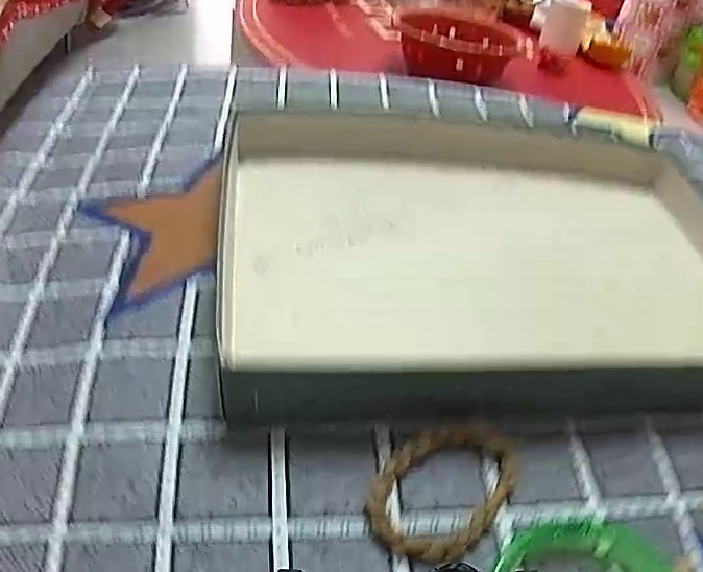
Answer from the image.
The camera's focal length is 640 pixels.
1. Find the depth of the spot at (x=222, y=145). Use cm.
40.5 centimetres
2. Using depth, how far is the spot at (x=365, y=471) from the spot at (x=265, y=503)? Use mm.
39 millimetres
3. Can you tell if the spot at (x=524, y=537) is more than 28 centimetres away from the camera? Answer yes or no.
no
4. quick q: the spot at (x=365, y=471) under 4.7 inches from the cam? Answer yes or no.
no
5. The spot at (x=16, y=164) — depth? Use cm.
37.5 centimetres
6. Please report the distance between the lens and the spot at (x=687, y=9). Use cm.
224.9 centimetres
